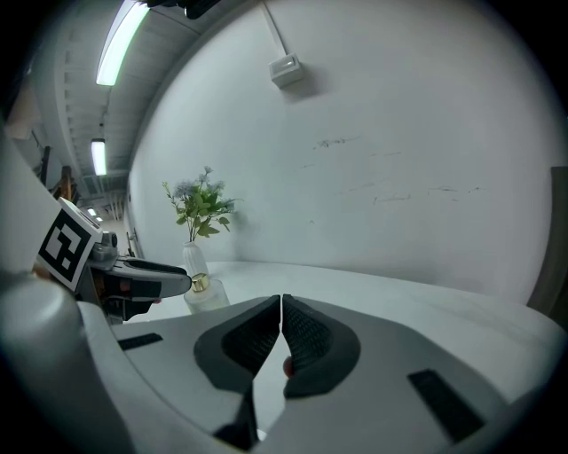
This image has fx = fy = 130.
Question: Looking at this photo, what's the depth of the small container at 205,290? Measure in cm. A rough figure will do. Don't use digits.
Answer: seventeen centimetres

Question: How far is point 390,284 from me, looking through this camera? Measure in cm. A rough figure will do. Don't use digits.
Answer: twenty-one centimetres

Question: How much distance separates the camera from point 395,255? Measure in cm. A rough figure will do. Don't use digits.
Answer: twenty-six centimetres

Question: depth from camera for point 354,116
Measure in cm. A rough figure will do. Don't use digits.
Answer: twenty-three centimetres

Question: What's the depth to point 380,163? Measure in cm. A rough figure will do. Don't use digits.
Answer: twenty-three centimetres

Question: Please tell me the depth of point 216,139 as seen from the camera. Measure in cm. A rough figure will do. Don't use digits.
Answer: forty-two centimetres

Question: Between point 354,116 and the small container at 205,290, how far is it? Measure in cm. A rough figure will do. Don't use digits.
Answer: forty-five centimetres

